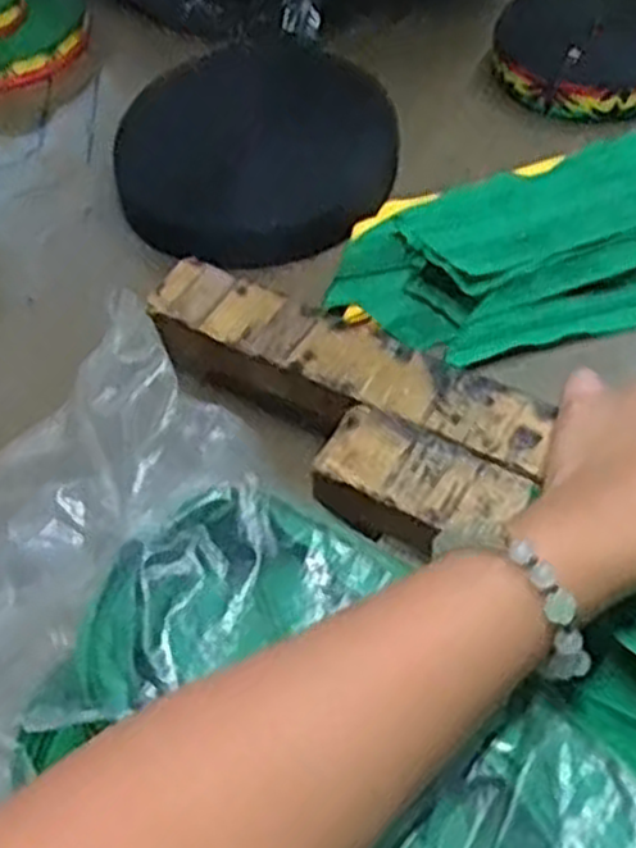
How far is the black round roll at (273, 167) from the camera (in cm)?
55.7
